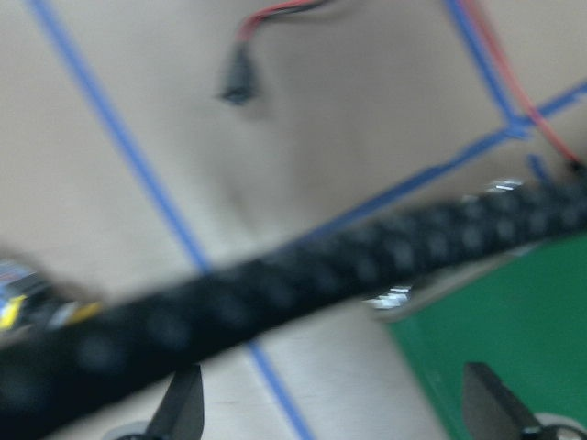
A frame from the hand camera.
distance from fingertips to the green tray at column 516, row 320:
5.2 inches.
